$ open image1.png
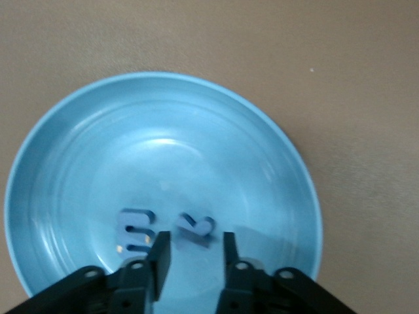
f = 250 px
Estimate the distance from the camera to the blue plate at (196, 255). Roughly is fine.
approx. 18 cm
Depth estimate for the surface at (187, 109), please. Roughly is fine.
approx. 16 cm
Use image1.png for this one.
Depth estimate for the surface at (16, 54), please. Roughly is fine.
approx. 17 cm
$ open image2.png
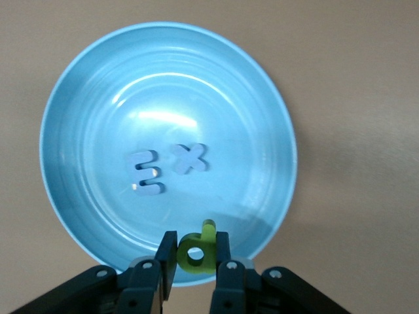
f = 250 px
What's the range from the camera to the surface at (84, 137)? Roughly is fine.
approx. 21 cm
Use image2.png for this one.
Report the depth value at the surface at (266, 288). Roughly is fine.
approx. 11 cm
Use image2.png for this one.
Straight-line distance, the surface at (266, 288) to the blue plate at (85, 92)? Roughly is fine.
approx. 19 cm
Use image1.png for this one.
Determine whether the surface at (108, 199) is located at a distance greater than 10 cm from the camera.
yes
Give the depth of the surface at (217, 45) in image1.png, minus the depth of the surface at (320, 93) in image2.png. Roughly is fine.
-3 cm
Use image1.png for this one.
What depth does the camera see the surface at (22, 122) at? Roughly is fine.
approx. 18 cm
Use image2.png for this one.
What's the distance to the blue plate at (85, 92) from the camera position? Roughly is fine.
approx. 20 cm
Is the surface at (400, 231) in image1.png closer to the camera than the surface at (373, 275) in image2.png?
yes
